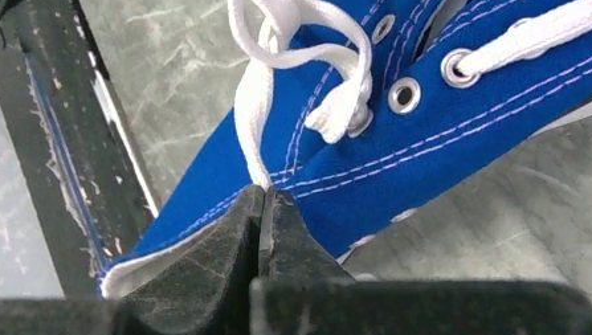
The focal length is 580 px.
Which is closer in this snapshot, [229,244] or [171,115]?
[229,244]

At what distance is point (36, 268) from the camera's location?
399 mm

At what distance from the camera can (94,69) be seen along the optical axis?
33.6 centimetres

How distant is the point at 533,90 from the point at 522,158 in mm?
50

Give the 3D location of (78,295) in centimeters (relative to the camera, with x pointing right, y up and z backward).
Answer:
(-13.4, -7.9, -35.9)

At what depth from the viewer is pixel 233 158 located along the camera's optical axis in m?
0.207

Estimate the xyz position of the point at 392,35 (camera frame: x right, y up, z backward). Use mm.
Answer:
(25, 35, -150)

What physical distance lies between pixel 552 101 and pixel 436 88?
0.027m

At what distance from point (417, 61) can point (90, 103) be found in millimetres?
251

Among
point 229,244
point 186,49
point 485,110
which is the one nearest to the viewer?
point 229,244

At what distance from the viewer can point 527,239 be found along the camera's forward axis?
18.0 cm

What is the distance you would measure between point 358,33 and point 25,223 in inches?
13.28

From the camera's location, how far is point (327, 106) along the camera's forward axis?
14.7 centimetres

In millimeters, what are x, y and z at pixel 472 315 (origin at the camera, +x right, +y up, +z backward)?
(10, -8, -33)

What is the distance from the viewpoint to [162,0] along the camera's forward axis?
0.289 meters

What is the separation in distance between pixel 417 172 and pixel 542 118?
0.107 feet

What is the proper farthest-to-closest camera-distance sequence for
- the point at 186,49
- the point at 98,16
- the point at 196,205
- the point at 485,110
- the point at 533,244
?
the point at 98,16
the point at 186,49
the point at 196,205
the point at 533,244
the point at 485,110

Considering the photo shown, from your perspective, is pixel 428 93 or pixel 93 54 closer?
pixel 428 93

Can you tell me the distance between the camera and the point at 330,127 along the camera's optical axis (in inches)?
5.74

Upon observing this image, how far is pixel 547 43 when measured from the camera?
0.407ft

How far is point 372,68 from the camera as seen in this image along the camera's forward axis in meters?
0.154

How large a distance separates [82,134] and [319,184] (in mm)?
238

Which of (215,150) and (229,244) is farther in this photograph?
(215,150)
